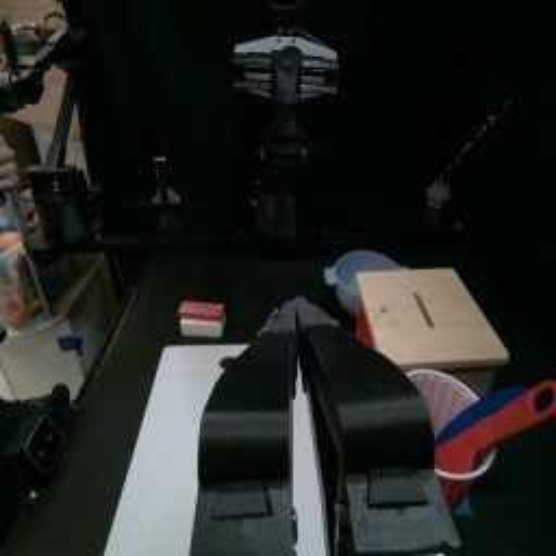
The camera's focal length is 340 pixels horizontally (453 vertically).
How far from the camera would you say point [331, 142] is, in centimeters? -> 85.1 cm
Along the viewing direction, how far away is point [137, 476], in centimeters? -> 39.5 cm
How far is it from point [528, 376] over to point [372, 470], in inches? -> 21.8 in
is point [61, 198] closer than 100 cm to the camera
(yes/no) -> yes
